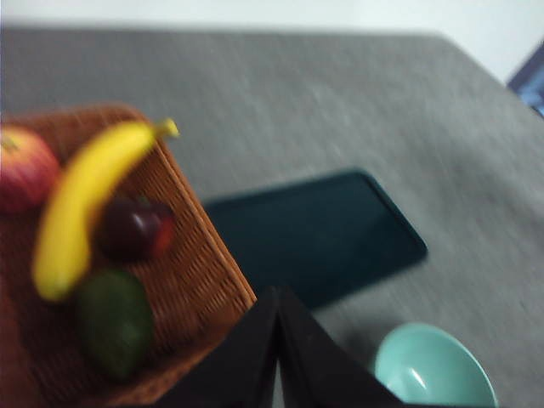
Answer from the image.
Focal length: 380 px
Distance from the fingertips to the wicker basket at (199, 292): 252 millimeters.
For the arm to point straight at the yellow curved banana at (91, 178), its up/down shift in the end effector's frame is 32 millimeters down.
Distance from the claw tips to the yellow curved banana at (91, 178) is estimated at 298 millimeters.
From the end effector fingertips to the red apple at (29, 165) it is 303 millimeters.
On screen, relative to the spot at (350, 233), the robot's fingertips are lower.
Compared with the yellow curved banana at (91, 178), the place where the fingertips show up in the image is lower.
